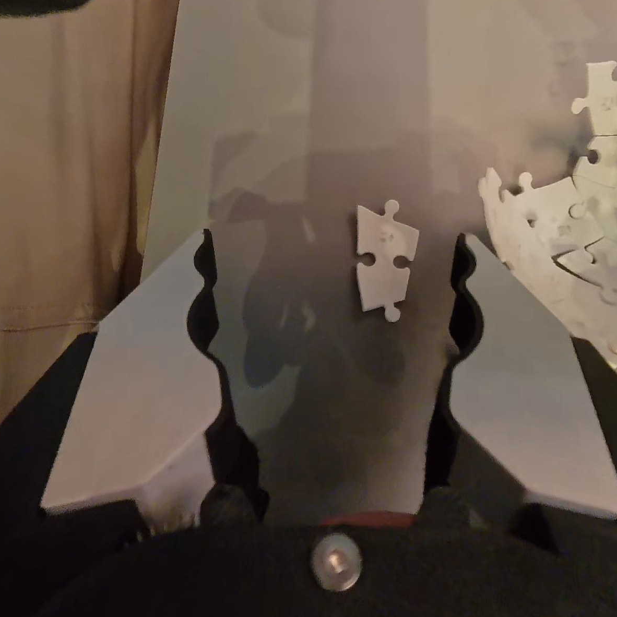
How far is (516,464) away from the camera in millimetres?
65

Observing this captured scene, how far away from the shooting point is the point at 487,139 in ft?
0.529

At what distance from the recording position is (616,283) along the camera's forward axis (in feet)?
0.471

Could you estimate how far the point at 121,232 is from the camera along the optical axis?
19.7 centimetres

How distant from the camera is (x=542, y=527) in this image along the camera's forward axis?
0.194ft

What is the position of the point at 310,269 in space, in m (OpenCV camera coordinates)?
(0.002, -0.017, 0.160)

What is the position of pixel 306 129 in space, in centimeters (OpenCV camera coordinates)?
(0.0, -7.5, 16.7)

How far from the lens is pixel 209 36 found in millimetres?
174

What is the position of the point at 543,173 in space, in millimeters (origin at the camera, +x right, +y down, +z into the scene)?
(95, -55, 158)

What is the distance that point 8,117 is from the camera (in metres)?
0.177

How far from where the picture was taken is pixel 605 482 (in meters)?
0.062

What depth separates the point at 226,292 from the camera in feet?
0.526
